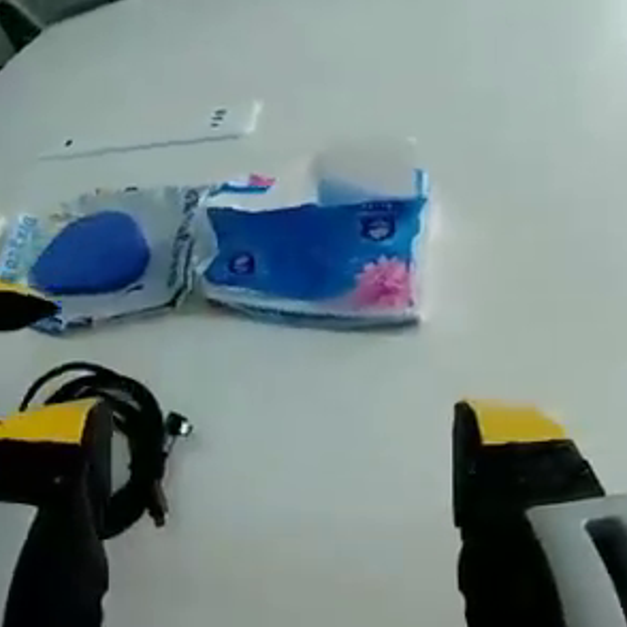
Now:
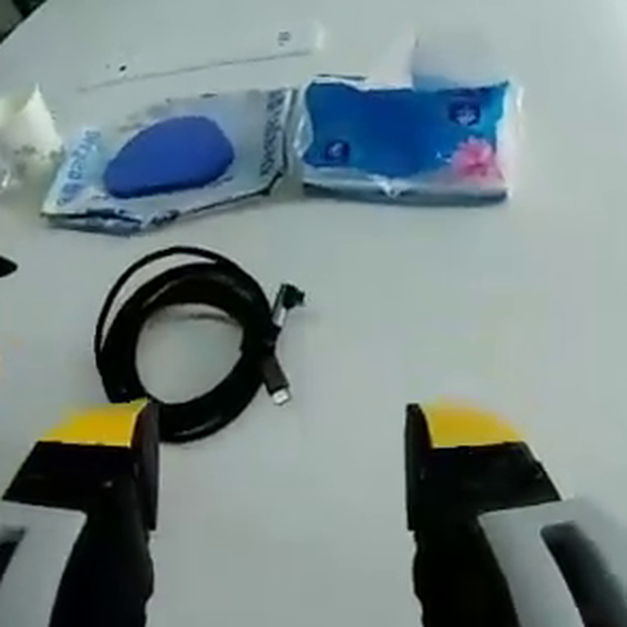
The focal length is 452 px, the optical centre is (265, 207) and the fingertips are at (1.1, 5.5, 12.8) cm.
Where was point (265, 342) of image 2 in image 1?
[158, 463]
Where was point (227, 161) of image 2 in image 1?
[141, 265]
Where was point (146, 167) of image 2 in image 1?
[67, 266]
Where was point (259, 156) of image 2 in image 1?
[167, 265]
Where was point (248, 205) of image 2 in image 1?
[156, 317]
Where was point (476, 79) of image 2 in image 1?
[389, 193]
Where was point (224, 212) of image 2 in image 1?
[133, 322]
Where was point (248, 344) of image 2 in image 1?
[136, 465]
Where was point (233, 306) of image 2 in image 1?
[128, 425]
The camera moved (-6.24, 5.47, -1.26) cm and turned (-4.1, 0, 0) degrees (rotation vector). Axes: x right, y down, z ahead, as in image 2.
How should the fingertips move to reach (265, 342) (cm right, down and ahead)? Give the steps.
Same point in image 1: (158, 463)
Lens distortion: too large to triangulate
Estimated depth ≈ 23.5 cm
Right of the camera ≈ 0.0 cm
Down from the camera ≈ 7.3 cm
Offset = (right, down, depth) − fingertips = (0.0, 7.3, 23.5) − (1.1, 5.5, 12.8) = (-1.1, 1.8, 10.7) cm
Between the fingers? no
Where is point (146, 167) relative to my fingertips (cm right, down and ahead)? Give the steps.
Same point in image 1: (67, 266)
Lens distortion: too large to triangulate
Estimated depth ≈ 35.6 cm
Right of the camera ≈ -9.7 cm
Down from the camera ≈ -3.2 cm
Offset = (right, down, depth) − fingertips = (-9.7, -3.2, 35.6) − (1.1, 5.5, 12.8) = (-10.8, -8.7, 22.8) cm
Between the fingers? no
